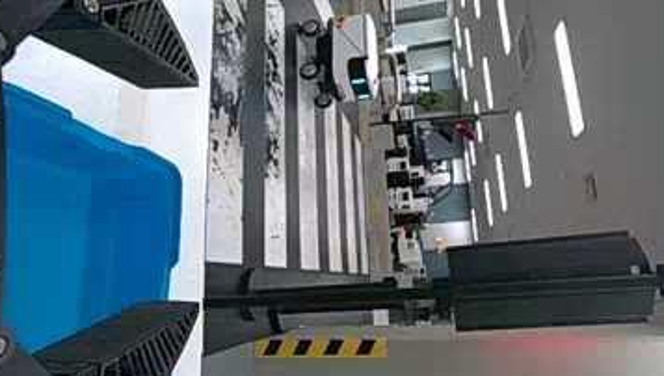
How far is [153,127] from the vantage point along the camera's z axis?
58.3cm

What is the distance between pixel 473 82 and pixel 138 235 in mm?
10264

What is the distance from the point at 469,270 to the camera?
5.203 ft

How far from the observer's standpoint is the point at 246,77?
2.701 metres

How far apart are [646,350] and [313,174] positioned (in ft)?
9.481

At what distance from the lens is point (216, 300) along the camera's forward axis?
173.2cm

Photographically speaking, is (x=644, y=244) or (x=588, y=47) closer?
(x=644, y=244)

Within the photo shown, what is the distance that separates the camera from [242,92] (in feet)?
8.648

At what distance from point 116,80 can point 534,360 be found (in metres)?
2.258

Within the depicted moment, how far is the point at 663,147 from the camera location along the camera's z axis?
2.701 m

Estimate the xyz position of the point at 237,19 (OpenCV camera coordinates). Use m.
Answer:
(-0.614, -1.093, 2.639)

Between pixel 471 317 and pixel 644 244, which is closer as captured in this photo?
pixel 471 317

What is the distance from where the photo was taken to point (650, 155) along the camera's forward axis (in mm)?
2889

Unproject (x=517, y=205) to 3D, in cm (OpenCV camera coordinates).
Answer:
(340.1, 32.4, 727.2)

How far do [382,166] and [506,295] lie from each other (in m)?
6.593

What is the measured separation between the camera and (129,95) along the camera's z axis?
0.542 metres

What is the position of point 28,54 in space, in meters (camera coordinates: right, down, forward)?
(-0.303, -0.133, 0.410)

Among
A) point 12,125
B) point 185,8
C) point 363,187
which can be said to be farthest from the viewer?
point 363,187

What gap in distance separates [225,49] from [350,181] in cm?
364.8

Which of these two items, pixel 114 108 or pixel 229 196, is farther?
pixel 229 196

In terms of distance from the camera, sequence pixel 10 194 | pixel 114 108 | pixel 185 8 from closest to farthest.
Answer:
1. pixel 10 194
2. pixel 114 108
3. pixel 185 8

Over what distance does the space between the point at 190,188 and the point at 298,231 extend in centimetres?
281.8

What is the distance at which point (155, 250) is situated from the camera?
46.9 cm
